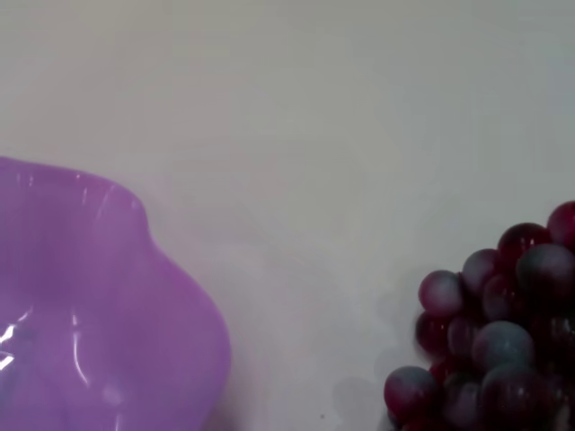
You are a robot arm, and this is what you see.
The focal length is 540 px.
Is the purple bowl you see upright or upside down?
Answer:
Upright
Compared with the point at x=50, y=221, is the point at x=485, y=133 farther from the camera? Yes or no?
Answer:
Yes.
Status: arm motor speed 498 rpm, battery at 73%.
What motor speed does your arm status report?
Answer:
498 rpm
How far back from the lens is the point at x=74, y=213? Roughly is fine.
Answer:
The camera is 23 centimeters from the point at x=74, y=213.
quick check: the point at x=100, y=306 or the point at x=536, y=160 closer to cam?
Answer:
The point at x=100, y=306 is in front.
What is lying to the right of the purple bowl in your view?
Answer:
A bunch of dark red grapes is to the right of the purple bowl.
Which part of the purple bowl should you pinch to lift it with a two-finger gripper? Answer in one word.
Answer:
Rim
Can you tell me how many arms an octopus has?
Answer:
Eight arms
